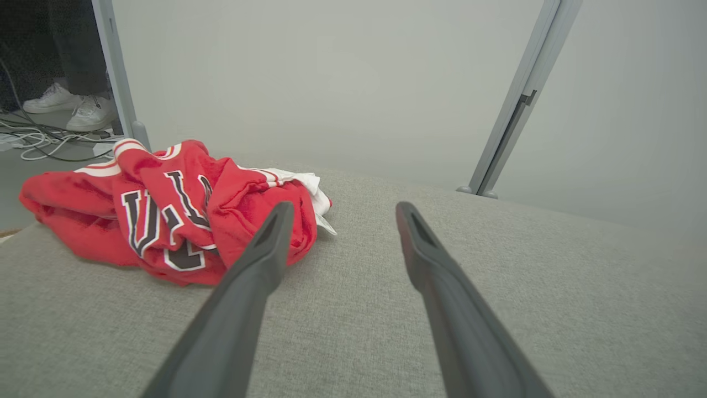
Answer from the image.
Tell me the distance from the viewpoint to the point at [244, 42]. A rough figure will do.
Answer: About 0.62 meters.
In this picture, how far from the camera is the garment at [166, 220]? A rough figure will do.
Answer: About 0.19 meters.
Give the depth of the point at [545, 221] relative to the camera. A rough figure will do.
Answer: About 0.38 meters.
